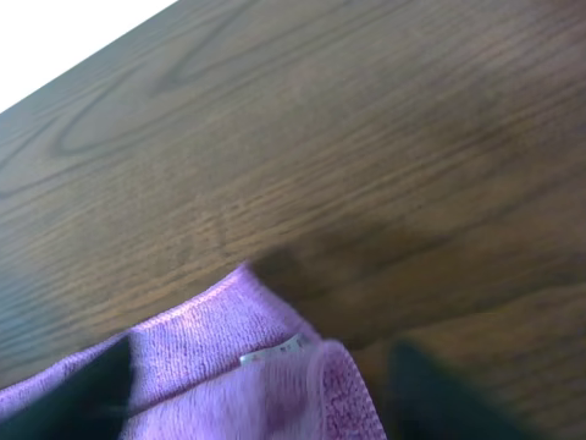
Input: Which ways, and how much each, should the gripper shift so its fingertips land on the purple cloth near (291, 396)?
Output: right: 11 mm; down: 49 mm; forward: 33 mm
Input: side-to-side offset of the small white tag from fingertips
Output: right: 15 mm
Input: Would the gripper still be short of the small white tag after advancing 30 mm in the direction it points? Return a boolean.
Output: true
